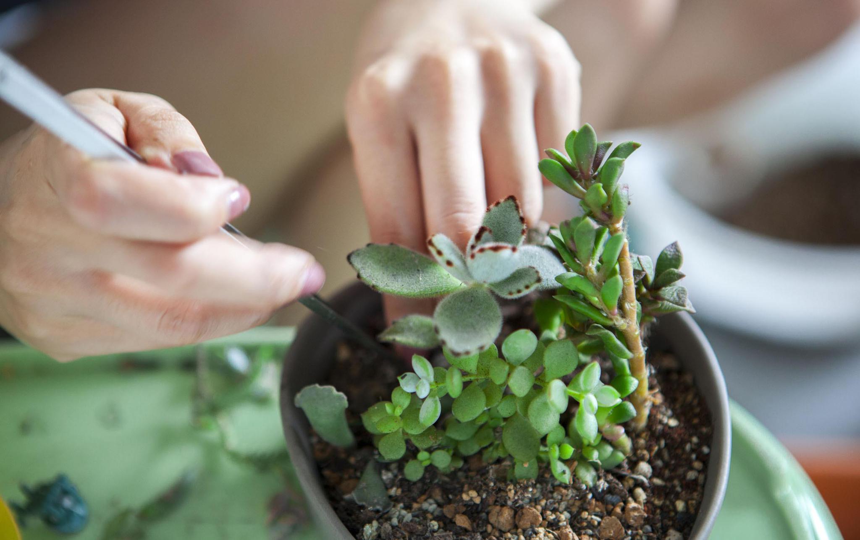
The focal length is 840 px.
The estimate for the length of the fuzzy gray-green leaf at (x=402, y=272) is 4 cm.
